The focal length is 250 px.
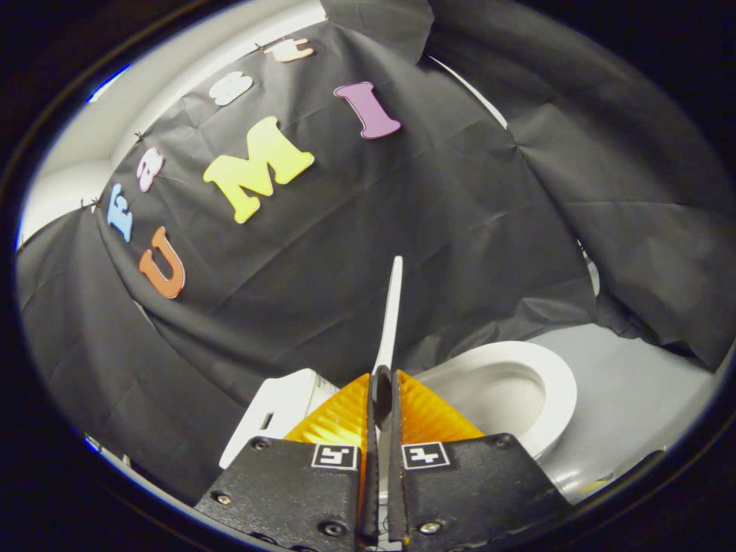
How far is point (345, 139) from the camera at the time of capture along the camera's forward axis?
0.768 m

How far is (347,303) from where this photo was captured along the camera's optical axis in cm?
101.4

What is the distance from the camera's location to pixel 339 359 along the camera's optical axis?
1.130 m

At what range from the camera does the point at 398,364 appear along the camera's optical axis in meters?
1.155

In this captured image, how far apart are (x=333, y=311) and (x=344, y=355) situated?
0.913ft

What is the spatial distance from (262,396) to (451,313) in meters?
0.881

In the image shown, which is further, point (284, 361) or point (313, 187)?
point (284, 361)

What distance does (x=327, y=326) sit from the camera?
105.3 centimetres

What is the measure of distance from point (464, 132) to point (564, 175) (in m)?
0.405

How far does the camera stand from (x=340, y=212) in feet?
2.875

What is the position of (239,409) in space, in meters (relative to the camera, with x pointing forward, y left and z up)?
(1.089, 0.772, -0.879)

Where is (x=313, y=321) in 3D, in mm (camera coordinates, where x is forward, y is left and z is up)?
(1040, 240, -225)

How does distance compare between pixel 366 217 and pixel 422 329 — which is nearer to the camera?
pixel 366 217

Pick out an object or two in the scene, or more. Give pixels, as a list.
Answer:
- small square black-and-white marker (334,458)

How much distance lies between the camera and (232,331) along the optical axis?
3.365 ft

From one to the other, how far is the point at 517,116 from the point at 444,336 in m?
1.103

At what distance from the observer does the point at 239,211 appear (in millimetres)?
835
